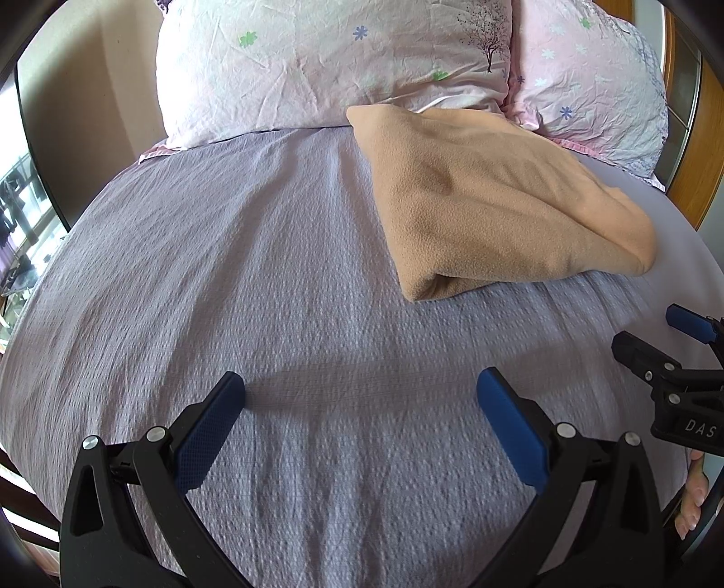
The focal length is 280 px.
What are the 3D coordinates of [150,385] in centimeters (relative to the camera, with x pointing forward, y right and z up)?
(10.7, -10.8, -4.6)

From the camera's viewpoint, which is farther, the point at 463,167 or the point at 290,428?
the point at 463,167

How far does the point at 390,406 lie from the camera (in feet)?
0.36

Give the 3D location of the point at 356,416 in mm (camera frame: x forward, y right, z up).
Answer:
(108, -2, -50)

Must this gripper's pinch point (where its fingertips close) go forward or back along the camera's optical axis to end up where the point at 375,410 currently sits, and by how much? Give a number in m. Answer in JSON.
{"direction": "back", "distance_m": 0.021}

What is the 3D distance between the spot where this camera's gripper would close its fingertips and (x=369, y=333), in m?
0.02

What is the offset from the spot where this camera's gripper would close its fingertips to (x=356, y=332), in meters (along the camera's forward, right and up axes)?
(0.003, -0.002, 0.017)

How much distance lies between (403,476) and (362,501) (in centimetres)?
1.9

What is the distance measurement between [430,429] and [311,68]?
1.189 feet

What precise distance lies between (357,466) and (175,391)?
92mm

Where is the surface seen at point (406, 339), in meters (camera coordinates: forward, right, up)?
(0.130, 0.021, -0.021)

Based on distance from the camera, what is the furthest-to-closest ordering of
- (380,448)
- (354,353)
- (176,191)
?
(176,191) > (354,353) > (380,448)

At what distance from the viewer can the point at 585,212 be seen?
0.477ft

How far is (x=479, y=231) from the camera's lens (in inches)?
5.13

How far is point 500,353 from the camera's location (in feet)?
0.41

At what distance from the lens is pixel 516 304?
142 millimetres

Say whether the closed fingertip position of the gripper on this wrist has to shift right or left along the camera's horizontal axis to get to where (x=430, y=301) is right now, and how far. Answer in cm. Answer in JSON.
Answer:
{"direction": "right", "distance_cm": 3.6}

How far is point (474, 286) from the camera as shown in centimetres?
14.6

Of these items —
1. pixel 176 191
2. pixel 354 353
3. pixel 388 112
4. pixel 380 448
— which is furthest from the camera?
pixel 176 191

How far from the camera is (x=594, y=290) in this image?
0.14m

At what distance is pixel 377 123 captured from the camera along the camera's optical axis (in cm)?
18.4

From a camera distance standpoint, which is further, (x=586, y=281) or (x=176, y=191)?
(x=176, y=191)

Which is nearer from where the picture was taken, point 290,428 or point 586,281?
point 290,428

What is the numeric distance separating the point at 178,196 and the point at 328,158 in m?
0.16

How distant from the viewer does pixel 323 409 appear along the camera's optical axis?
109 millimetres

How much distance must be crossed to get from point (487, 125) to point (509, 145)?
90mm
